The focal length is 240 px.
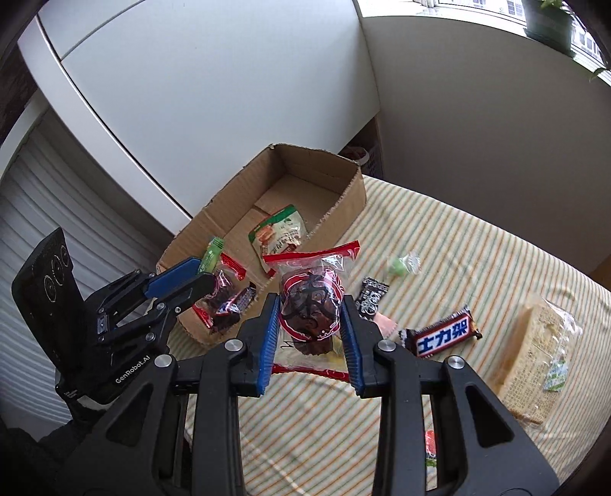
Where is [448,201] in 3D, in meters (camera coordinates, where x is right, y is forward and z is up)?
(0.519, 0.736, 0.143)

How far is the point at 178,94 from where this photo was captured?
255 millimetres

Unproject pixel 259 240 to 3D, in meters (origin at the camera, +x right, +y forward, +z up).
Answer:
(-0.062, 0.310, 0.000)

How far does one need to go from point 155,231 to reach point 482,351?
1.901 ft

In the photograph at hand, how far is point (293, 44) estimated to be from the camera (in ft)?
1.11

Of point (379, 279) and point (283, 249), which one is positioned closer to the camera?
point (379, 279)

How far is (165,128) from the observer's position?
26.7cm

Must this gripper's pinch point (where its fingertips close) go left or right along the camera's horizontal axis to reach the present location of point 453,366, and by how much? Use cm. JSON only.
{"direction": "right", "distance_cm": 4.9}

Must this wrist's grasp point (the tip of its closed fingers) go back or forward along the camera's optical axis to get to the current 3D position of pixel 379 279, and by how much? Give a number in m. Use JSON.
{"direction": "forward", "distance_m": 0.110}

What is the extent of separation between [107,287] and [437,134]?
2.601 feet

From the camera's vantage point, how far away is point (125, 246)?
0.39 metres

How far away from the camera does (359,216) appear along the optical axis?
29.2cm

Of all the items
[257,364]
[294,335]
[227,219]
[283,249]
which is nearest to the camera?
[257,364]

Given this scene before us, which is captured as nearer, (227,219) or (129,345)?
(129,345)

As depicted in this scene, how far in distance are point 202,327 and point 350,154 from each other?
0.68 meters

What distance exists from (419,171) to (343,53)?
478 millimetres

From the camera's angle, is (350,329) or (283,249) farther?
(283,249)

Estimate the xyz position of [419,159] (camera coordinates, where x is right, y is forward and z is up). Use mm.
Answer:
(381, 695, 274)

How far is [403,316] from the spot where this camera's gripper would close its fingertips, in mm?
130

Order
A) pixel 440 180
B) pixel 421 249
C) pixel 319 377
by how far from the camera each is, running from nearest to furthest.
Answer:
1. pixel 319 377
2. pixel 421 249
3. pixel 440 180

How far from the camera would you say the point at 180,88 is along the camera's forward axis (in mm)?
252

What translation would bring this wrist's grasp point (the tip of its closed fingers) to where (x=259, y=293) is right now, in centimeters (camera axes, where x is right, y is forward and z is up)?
(-4.2, 7.4, -1.1)

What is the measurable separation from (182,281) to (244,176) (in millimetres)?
198

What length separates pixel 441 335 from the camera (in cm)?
17.0

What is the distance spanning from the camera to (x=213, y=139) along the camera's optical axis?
335 millimetres

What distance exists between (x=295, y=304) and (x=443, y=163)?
0.74 m

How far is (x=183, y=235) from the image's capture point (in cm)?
29.8
